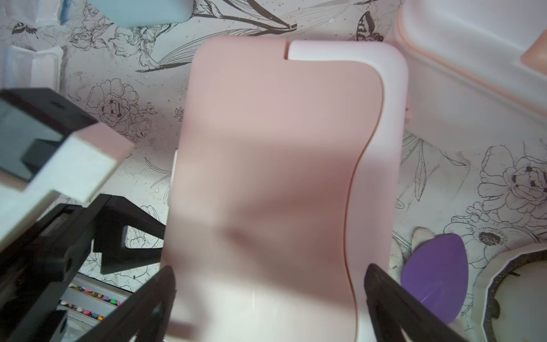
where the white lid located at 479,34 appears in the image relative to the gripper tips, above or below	Above
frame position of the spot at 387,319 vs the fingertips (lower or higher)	Lower
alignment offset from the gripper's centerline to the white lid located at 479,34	Right 130 mm; up 103 mm
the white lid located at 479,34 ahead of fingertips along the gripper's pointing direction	80 mm
